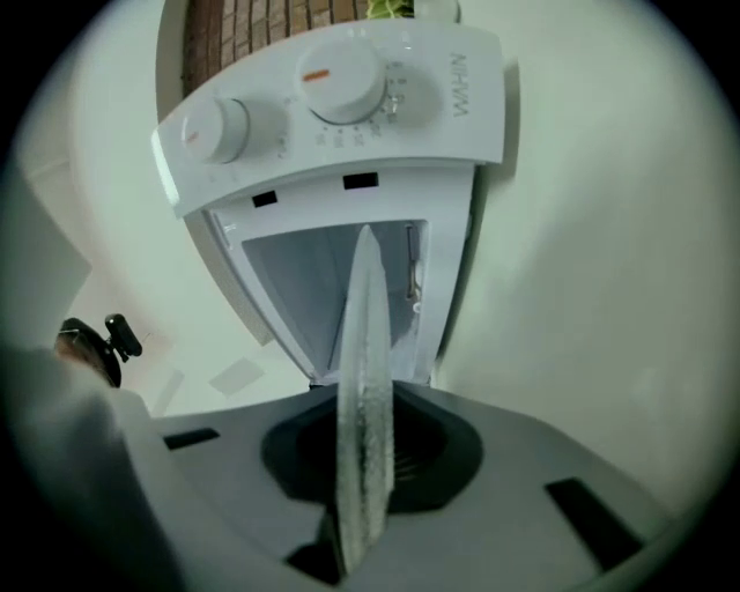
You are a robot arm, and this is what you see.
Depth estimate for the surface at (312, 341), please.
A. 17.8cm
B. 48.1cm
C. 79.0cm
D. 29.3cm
D.
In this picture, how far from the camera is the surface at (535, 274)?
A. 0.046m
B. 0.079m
B.
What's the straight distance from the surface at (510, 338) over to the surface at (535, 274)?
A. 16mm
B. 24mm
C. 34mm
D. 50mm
D.
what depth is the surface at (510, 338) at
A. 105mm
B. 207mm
A.
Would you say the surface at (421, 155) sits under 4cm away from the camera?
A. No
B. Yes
A.
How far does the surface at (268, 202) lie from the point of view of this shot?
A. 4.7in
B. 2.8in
A.
